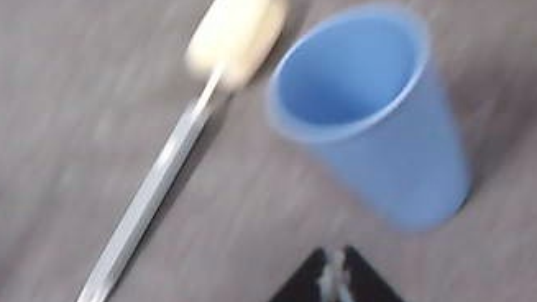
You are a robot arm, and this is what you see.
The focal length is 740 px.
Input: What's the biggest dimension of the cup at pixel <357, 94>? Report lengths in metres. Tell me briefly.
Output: At its longest, the cup at pixel <357, 94> measures roughly 0.114 m.
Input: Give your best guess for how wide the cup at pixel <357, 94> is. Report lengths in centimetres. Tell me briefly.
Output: The width of the cup at pixel <357, 94> is 7.5 cm.
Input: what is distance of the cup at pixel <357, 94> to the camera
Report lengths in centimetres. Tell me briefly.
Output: Along the camera's viewing axis, the cup at pixel <357, 94> is 40.4 cm out.
